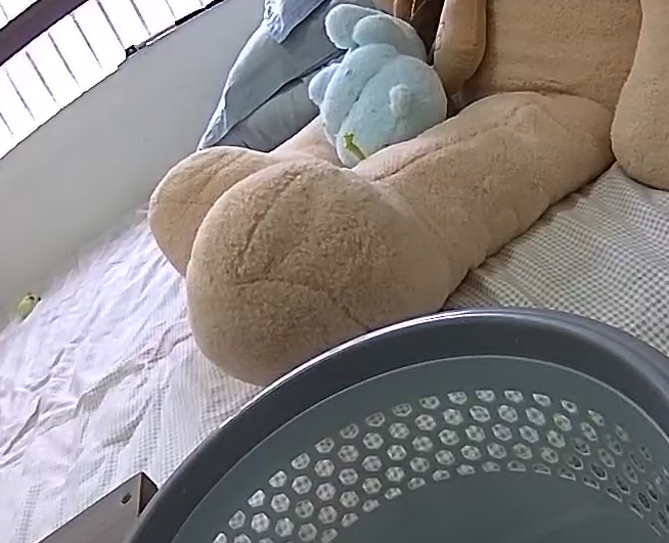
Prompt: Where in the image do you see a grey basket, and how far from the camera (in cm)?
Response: (261, 413), 29.7 cm

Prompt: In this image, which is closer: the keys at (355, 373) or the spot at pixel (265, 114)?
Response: I don't see the keys anywhere in the frame.

